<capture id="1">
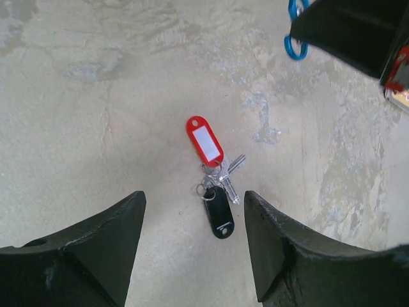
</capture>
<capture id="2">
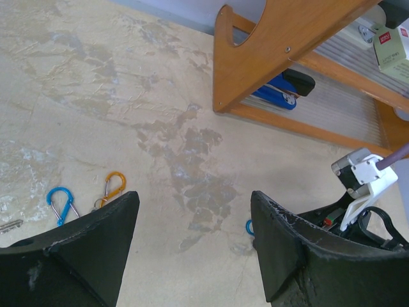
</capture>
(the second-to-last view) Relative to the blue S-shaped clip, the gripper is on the left.
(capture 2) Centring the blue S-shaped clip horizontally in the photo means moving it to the right.
